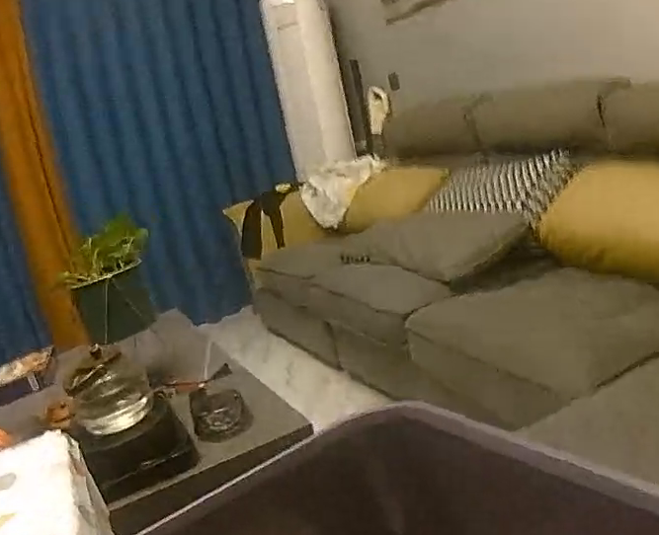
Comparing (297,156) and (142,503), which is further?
(297,156)

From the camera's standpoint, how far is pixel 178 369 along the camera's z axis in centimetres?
143.2

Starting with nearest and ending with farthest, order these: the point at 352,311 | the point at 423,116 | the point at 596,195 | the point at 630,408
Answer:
1. the point at 630,408
2. the point at 596,195
3. the point at 352,311
4. the point at 423,116

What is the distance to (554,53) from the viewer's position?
208.6 cm

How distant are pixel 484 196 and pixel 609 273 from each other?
0.54 meters

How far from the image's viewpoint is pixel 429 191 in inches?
90.80

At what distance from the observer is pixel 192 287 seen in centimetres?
336.8

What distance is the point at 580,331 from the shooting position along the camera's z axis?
115.6cm

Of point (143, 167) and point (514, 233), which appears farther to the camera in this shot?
point (143, 167)

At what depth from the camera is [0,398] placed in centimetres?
158.2

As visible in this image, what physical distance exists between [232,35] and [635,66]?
7.479 ft

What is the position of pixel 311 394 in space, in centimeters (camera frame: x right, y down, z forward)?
(-6.4, 44.3, 211.3)

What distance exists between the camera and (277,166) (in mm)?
3527

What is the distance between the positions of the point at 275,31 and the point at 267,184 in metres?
0.89

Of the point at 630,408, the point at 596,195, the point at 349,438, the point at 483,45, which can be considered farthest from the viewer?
the point at 483,45

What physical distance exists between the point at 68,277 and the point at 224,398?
55.7cm

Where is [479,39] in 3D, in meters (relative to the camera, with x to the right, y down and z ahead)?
(0.600, -0.998, 2.436)

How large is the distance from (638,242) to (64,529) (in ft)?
4.48

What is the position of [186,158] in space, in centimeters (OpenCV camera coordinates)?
(-78.8, -62.3, 329.5)

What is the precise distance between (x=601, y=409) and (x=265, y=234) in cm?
206.1

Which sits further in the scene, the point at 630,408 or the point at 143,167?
the point at 143,167

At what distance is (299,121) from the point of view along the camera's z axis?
3320mm

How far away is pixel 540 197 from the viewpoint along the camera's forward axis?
5.689ft
